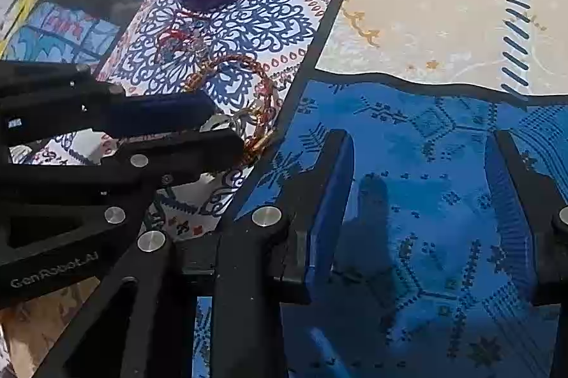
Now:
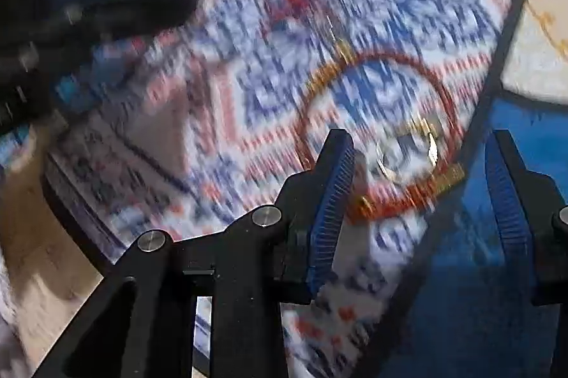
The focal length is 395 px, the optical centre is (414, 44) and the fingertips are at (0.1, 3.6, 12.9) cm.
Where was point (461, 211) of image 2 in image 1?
[276, 157]
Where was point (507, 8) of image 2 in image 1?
[324, 14]
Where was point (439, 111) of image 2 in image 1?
[265, 92]
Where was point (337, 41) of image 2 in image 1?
[204, 58]
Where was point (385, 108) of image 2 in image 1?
[231, 96]
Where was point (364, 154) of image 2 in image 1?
[216, 129]
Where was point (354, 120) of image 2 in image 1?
[211, 108]
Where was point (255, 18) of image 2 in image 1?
[153, 53]
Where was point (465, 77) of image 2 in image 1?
[286, 67]
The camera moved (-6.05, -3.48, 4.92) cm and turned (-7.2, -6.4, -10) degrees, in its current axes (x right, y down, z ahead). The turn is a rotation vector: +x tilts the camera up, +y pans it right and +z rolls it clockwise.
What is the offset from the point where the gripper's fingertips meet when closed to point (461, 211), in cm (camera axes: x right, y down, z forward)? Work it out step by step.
In image 1: (276, 157)
Lens distortion: too large to triangulate
Depth ~ 11.4 cm
Right of the camera ~ 1.5 cm
Down from the camera ~ 5.2 cm
Offset = (right, down, depth) - fingertips = (1.5, 5.2, 11.4) - (0.1, 3.6, 12.9) = (1.4, 1.6, -1.5) cm
Between the fingers? maybe
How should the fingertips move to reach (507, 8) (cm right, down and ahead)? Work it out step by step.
In image 1: (324, 14)
Lens distortion: small
Corrected for the turn = (324, 14) rotated by (7.2, 6.4, 10) degrees = (379, -47)
Disparity in x = 379 - 507 = -128 px
Pixels from centre = 379 - 414 = -35 px
Depth = (focal length * move right - pixels from centre * move ahead) / disparity = (395 * (-6.05) - (-35) * 4.92) / (-128) = (-2389.75 - (-172.2)) / (-128) = -2217.55 / (-128) = 17.3 cm
Right of the camera = (x - centre x) * depth / focal length = (507 - 414) * 17.3 / 395 = 4.1 cm
Down from the camera = (y - centre y) * depth / focal length = (8 - 44) * 17.3 / 395 = -1.6 cm
Offset = (right, down, depth) - fingertips = (4.1, -1.6, 17.3) - (0.1, 3.6, 12.9) = (4.0, -5.2, 4.4) cm
Between the fingers? no
